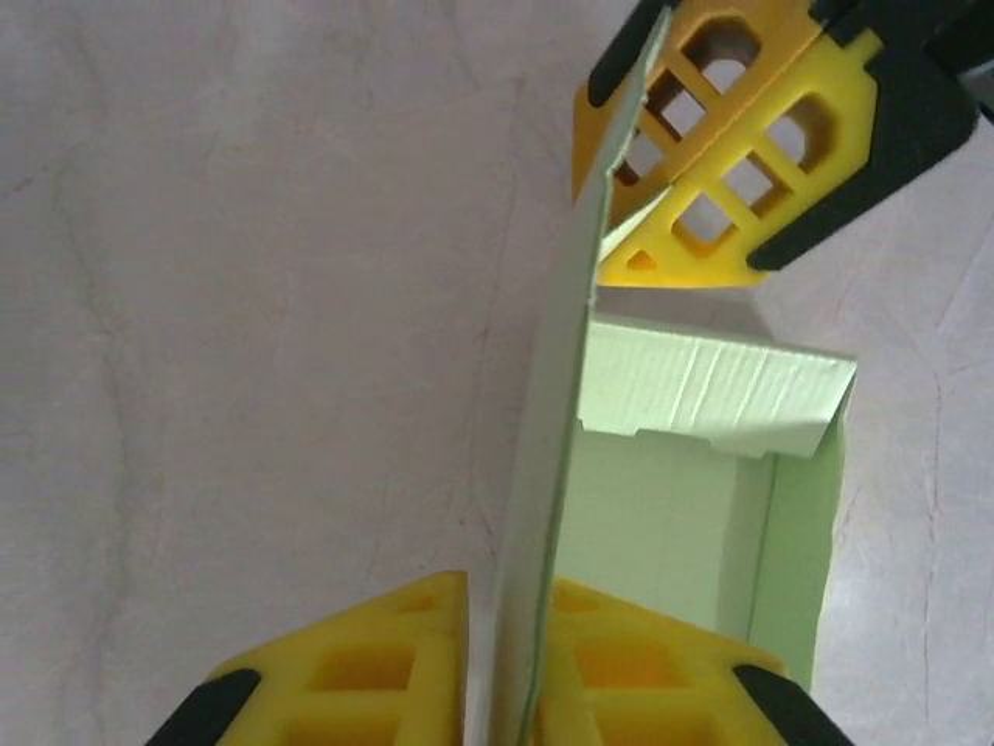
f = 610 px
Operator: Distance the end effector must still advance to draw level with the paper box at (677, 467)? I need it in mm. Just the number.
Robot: 129
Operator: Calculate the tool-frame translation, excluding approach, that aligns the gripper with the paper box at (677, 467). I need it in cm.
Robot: 7.3 to the right / 6.4 down
